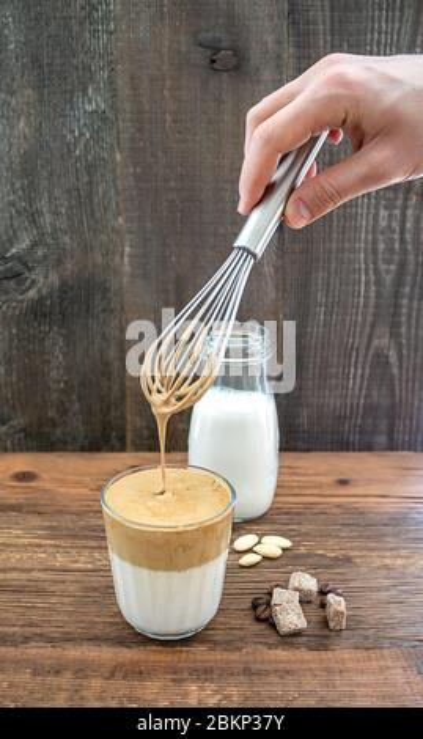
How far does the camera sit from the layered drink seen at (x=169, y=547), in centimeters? 75.3 centimeters
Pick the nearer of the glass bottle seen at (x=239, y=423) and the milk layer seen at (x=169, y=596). the milk layer
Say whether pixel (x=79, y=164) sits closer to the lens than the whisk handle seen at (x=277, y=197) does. no
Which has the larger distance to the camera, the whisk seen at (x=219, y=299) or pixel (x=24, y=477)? pixel (x=24, y=477)
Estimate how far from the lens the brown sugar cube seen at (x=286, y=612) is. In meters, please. 0.784 meters
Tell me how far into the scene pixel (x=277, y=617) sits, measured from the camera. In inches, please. 30.8 inches
